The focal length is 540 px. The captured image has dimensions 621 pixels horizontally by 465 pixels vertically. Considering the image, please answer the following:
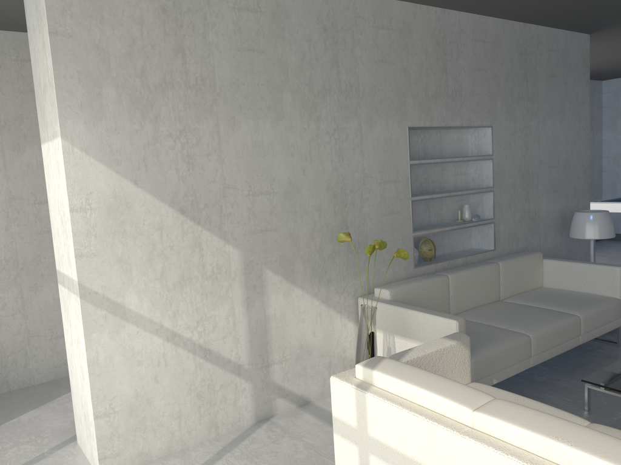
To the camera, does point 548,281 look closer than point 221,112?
No

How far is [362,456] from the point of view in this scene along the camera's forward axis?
2.07 meters

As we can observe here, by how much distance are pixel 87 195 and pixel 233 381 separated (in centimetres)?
128

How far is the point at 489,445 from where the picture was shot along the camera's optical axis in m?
1.58

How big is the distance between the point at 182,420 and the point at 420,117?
2473 millimetres

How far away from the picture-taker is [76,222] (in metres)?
2.47

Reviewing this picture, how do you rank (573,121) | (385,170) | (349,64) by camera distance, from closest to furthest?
(349,64), (385,170), (573,121)

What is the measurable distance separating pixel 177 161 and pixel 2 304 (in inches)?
78.5

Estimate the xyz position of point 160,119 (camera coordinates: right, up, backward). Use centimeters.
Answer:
(-75, 56, -267)

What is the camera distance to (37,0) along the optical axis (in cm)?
246

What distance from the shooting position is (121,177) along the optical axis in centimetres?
258

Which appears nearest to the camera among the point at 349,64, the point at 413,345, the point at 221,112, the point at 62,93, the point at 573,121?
the point at 62,93

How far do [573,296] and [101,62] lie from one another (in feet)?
11.3

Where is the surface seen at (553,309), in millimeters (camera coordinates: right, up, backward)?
(1673, -531, -3694)

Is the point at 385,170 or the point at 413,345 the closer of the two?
the point at 413,345

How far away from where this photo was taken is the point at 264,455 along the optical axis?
108 inches

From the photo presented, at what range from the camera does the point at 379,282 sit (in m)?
3.61

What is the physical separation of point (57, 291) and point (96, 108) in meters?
1.98

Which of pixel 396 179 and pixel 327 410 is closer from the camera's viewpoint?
pixel 327 410

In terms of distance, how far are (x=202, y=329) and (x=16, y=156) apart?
2.01 meters

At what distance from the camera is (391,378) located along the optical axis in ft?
6.49

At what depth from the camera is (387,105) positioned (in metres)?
3.55

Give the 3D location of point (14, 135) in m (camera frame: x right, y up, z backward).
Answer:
(-2.06, 0.68, -3.74)
